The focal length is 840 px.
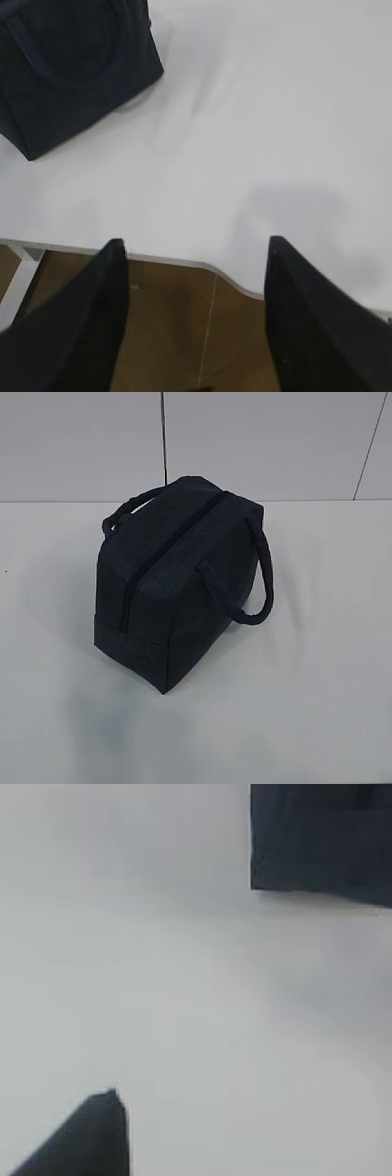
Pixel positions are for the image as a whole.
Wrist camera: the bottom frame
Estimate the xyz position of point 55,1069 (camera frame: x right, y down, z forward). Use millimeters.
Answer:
(-82, 52, 507)

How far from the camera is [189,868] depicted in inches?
23.47

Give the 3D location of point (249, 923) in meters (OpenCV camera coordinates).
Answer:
(0.036, -0.038, 0.562)

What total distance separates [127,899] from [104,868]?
35 mm

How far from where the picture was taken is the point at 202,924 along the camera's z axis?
56.5 cm

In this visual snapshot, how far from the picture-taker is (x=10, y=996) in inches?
21.40

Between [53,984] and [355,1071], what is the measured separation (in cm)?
19.9

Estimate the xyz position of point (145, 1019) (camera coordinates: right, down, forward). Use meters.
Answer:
(-0.031, 0.024, 0.523)

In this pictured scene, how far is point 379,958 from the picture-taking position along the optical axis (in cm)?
53.5

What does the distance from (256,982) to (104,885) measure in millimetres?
138

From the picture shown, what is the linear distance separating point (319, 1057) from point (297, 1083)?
0.071 ft

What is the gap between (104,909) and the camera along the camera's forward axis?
58.1cm

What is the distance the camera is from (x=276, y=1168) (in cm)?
45.5

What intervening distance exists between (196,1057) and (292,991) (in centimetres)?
7.5

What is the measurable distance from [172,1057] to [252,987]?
69 millimetres

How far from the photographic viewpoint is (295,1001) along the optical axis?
520mm

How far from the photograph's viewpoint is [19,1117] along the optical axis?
1.611 ft

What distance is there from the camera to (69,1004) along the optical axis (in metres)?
0.536

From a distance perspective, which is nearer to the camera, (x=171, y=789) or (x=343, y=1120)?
(x=343, y=1120)
